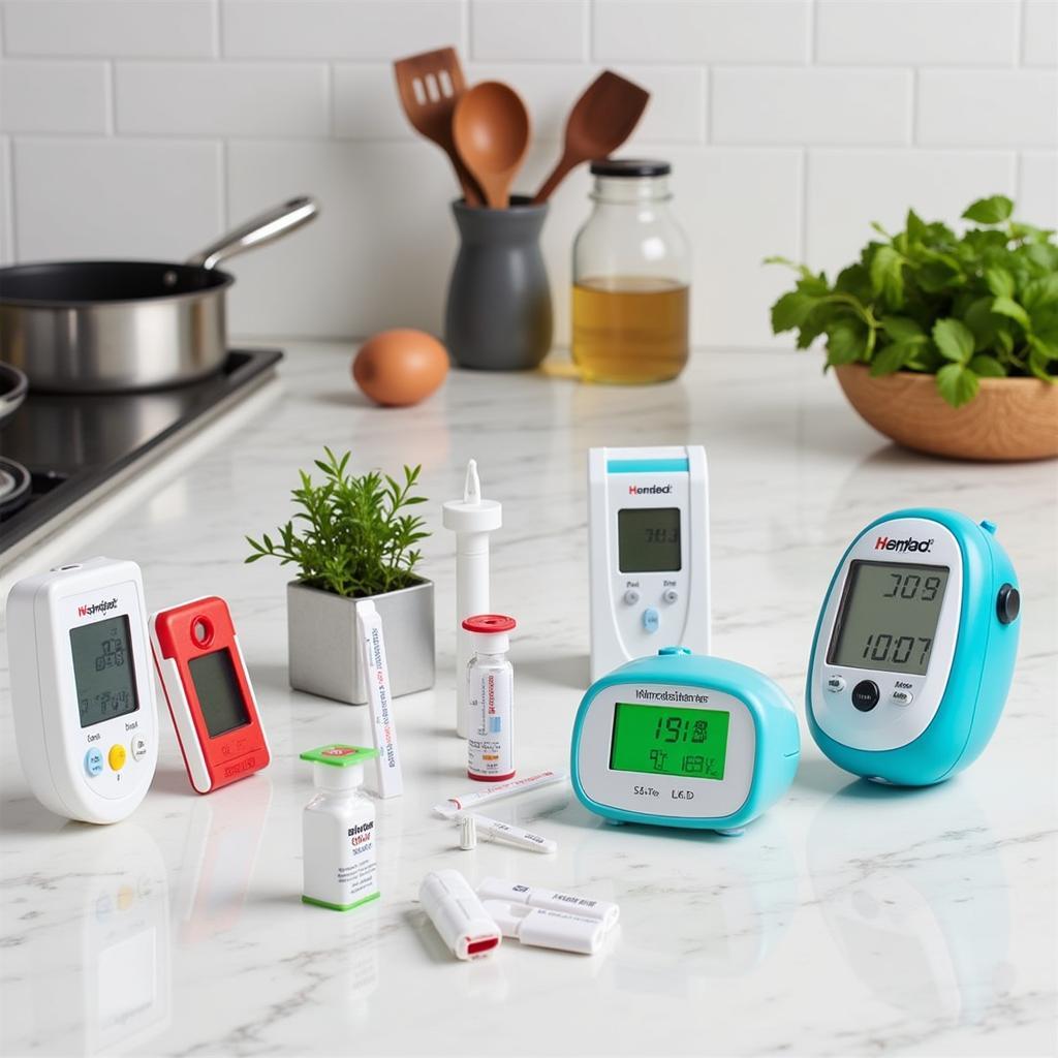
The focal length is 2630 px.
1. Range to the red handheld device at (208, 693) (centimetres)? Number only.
111
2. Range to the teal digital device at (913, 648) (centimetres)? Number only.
109
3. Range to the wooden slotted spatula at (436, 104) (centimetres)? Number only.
177
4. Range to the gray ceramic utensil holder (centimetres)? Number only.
176
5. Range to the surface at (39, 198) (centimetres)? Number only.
188
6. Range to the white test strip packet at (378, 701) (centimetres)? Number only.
110
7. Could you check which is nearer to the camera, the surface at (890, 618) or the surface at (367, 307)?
surface at (890, 618)
